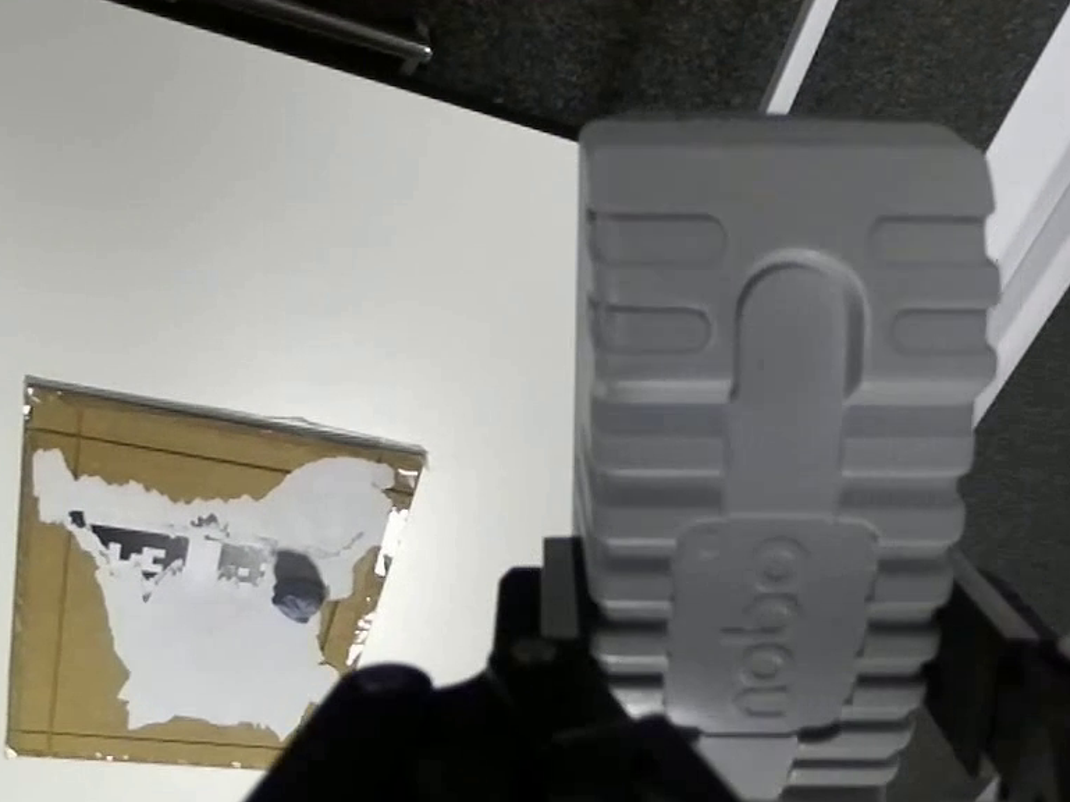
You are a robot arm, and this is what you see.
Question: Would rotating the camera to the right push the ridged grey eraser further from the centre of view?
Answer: no

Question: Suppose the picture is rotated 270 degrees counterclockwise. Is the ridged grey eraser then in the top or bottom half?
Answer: bottom

